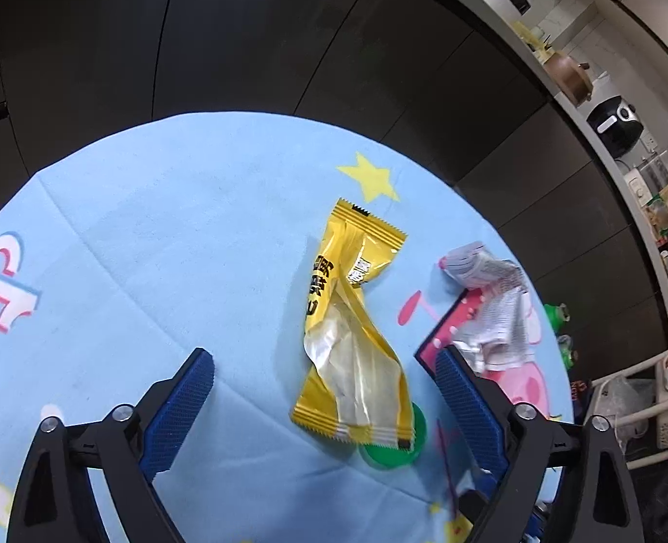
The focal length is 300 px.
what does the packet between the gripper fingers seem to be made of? It looks like thin plastic film, partly see-through.
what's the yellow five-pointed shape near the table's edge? It's a star printed on the blue table covering.
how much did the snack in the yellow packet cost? Can't tell from the photo.
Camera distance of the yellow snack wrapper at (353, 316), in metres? 0.132
